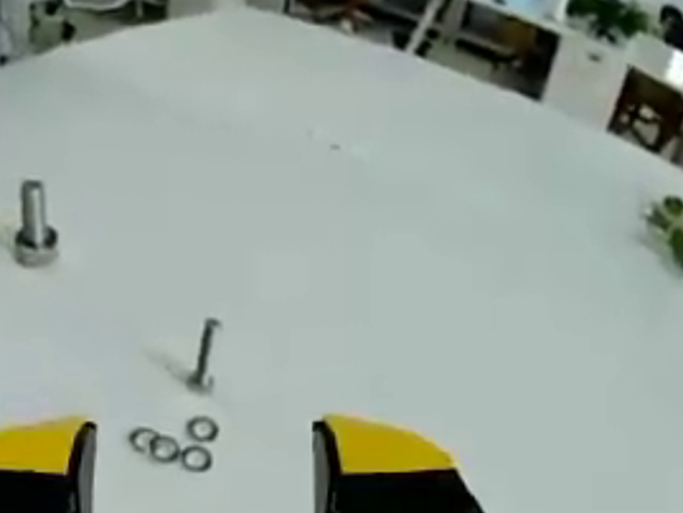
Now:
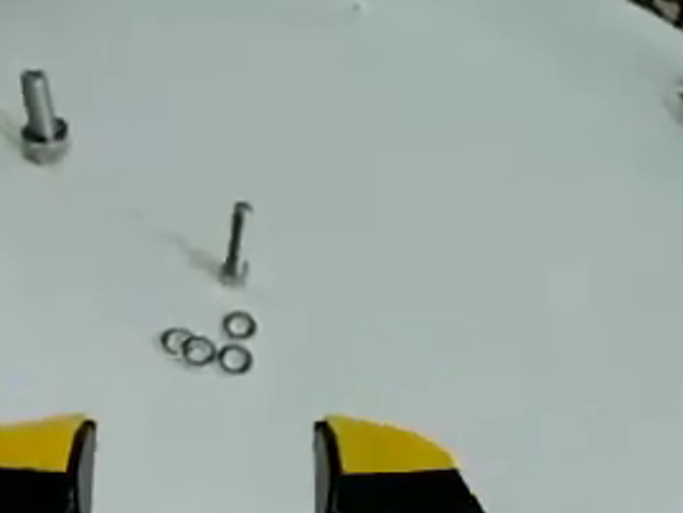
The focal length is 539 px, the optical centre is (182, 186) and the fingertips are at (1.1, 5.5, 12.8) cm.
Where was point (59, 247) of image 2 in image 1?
[42, 345]
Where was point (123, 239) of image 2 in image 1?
[101, 345]
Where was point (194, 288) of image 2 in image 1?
[163, 393]
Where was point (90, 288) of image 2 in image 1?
[67, 385]
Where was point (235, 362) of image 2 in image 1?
[196, 461]
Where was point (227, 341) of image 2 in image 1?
[190, 442]
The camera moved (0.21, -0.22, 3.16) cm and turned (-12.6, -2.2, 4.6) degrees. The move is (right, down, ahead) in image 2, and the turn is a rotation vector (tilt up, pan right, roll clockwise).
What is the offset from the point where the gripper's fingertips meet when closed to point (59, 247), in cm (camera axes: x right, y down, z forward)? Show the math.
Same point in image 1: (42, 345)
Lens distortion: too large to triangulate
Estimated depth ≈ 32.0 cm
Right of the camera = (x − centre x) × depth / focal length = (59 − 182) × 32.0 / 539 = -7.3 cm
Down from the camera = (y − centre y) × depth / focal length = (247 − 186) × 32.0 / 539 = 3.6 cm
From the fingertips = (right, down, depth) − fingertips = (-7.3, 3.6, 32.0) − (1.1, 5.5, 12.8) = (-8.4, -1.9, 19.2) cm
Between the fingers? no
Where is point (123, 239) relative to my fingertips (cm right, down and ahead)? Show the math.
Same point in image 1: (101, 345)
Lens distortion: too large to triangulate
Estimated depth ≈ 32.6 cm
Right of the camera = (x − centre x) × depth / focal length = (123 − 182) × 32.6 / 539 = -3.6 cm
Down from the camera = (y − centre y) × depth / focal length = (239 − 186) × 32.6 / 539 = 3.2 cm
From the fingertips = (right, down, depth) − fingertips = (-3.6, 3.2, 32.6) − (1.1, 5.5, 12.8) = (-4.7, -2.3, 19.8) cm
Between the fingers? no
